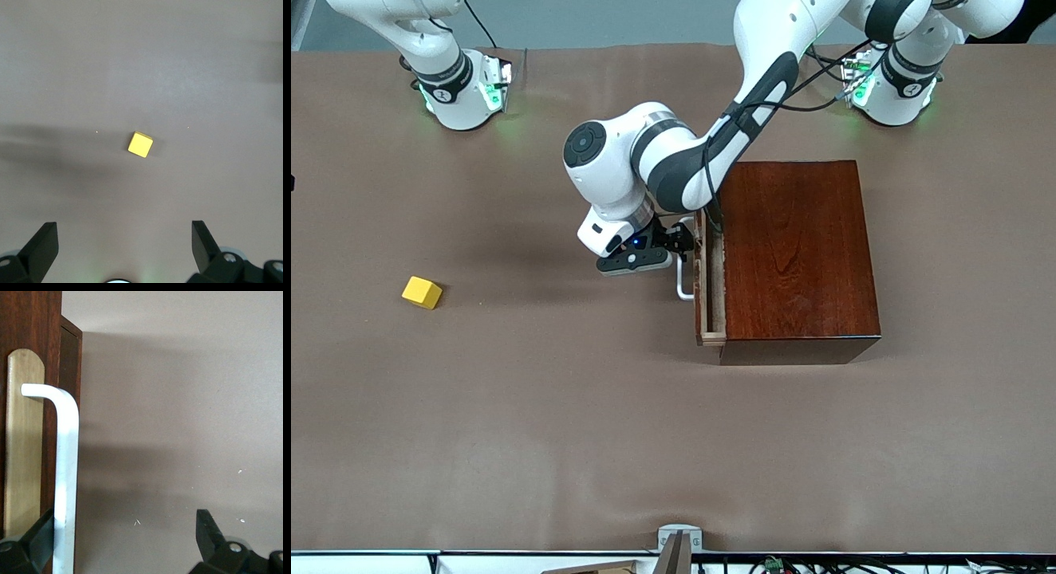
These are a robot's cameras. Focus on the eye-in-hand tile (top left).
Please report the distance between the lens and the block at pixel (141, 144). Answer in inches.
about 22.4 inches
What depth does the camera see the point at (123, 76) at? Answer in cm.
about 58.9 centimeters
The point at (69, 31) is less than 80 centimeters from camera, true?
yes
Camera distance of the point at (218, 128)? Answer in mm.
about 613 millimeters
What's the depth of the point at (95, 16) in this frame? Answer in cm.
about 56.3 centimeters
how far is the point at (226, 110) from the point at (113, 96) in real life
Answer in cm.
about 29.9 centimeters
